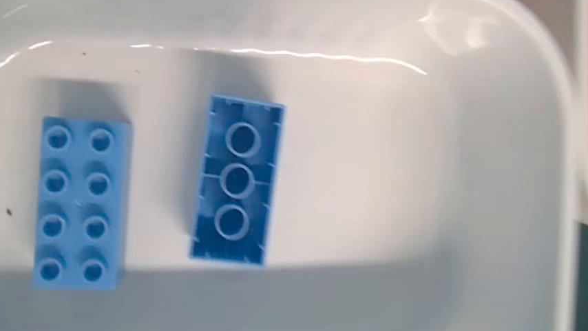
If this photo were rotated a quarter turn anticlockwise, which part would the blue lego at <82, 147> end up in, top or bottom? Bottom.
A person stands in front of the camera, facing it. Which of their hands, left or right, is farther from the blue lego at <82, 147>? Left.
